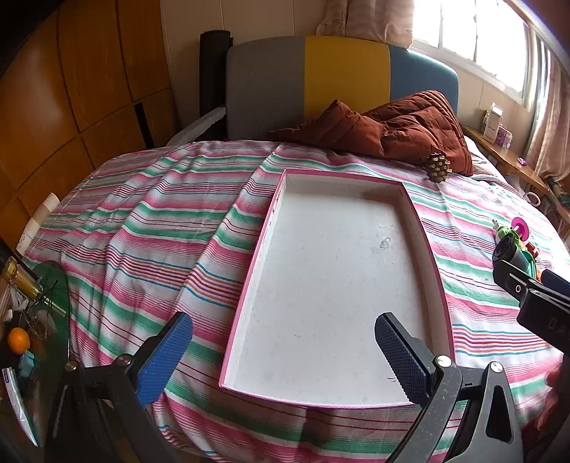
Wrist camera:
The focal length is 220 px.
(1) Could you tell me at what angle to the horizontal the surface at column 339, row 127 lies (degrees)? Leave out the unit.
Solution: 80
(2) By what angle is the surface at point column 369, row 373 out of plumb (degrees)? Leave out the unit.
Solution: 89
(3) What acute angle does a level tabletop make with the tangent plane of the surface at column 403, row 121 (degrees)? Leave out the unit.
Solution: 23
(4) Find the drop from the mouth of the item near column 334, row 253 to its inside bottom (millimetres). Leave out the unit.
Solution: 24
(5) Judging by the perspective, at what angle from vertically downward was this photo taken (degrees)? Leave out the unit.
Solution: 46
